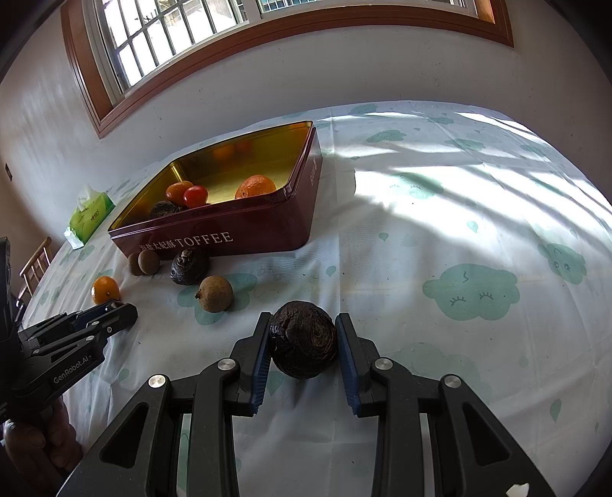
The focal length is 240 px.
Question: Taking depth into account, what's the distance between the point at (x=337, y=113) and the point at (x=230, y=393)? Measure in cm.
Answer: 50.9 cm

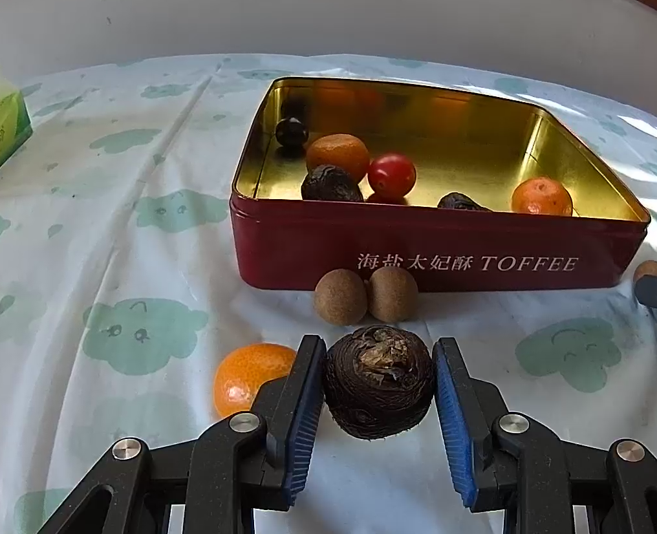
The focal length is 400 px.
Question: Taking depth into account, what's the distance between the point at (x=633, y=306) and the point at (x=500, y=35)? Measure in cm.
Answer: 60.1 cm

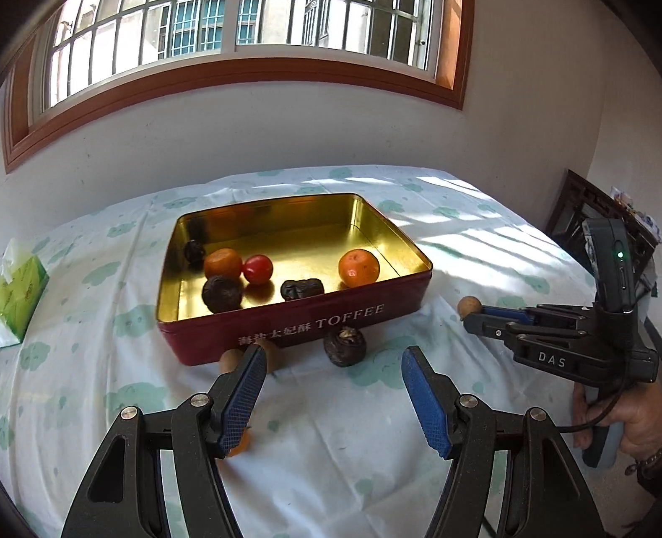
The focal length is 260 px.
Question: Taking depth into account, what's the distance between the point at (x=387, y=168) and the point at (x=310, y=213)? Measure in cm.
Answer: 37.2 cm

